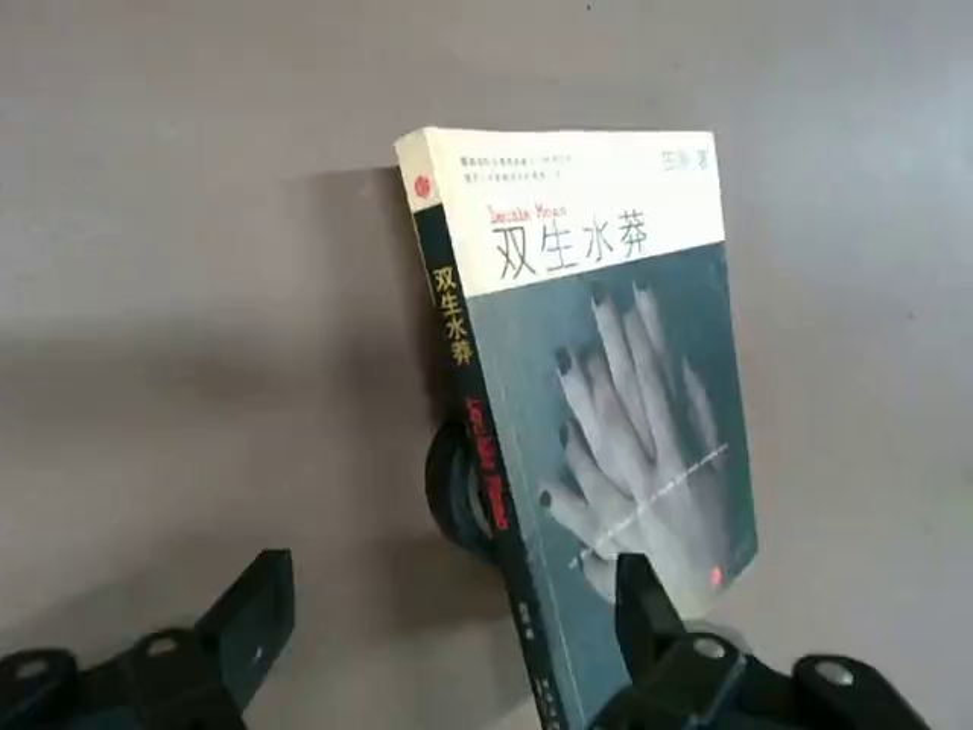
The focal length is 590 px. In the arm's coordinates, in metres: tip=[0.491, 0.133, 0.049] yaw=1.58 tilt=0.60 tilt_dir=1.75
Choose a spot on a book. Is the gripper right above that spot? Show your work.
Book: pixel (601, 382)
Spot straight below the gripper: (382, 520)
Gap right in the image ≈ 0.076 m
Gap up in the image ≈ 0.045 m
Image right, in the arm's axes = (cos(yaw), sin(yaw)) = (cos(1.58), sin(1.58)) = (-0.009, 1.000)
Image up, in the arm's axes = (-sin(yaw), cos(yaw)) = (-1.000, -0.009)
Move = gap right * image right + gap up * image up = 0.076 * (-0.009, 1.000) + 0.045 * (-1.000, -0.009) = (-0.046, 0.076) m
Target = tip + move = (0.491, 0.133) + (-0.046, 0.076) = (0.445, 0.209) m
Distance to move = sqrt((-0.046)^2 + 0.076^2) = 0.089 m
Lined up (within 0.02 m)? 0.089 >= 0.02, so no
